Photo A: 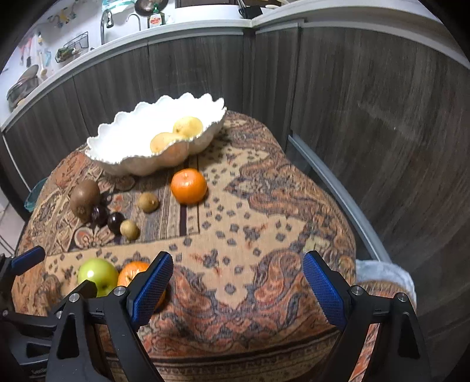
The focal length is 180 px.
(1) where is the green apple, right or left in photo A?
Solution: left
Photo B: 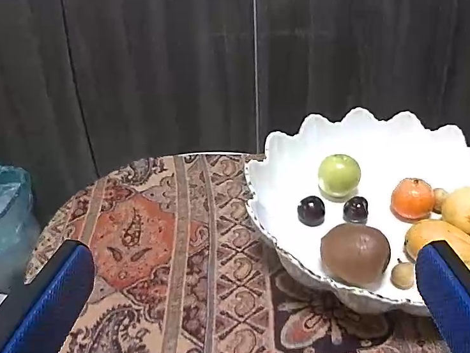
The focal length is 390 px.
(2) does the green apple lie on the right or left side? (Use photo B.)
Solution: right
